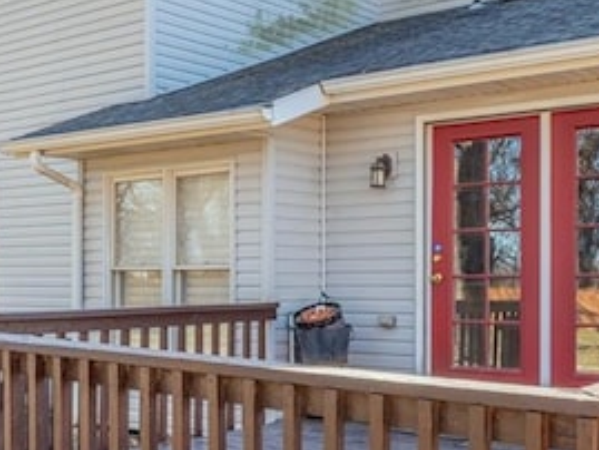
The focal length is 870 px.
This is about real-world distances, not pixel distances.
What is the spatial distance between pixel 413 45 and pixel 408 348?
2.41 metres

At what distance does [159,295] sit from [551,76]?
391cm

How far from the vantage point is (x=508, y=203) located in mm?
6020

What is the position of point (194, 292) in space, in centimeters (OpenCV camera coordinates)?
(-88, 59, 753)

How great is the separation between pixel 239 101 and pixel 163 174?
3.98 feet

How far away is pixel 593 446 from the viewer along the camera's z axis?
1703 millimetres

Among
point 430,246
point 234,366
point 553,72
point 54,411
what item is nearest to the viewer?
point 234,366

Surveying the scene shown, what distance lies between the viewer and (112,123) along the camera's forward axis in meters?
7.30

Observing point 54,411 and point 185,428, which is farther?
point 54,411

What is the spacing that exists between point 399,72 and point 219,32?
339cm

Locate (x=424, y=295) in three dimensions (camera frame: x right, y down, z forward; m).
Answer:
(0.93, 0.52, 6.41)

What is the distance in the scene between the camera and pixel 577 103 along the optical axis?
18.6 ft

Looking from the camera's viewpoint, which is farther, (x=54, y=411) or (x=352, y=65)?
(x=352, y=65)

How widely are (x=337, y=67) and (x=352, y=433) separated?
2974 mm

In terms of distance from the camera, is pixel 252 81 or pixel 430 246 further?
pixel 252 81

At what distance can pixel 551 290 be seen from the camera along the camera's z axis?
226 inches

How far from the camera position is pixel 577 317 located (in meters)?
5.63

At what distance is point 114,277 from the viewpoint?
318 inches

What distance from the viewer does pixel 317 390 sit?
89.5 inches

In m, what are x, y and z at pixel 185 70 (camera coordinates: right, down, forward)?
(-1.05, -1.44, 8.54)

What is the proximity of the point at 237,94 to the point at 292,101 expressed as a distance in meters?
1.09

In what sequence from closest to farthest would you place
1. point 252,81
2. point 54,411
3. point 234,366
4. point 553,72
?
point 234,366, point 54,411, point 553,72, point 252,81

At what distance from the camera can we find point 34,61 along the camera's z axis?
9440 millimetres
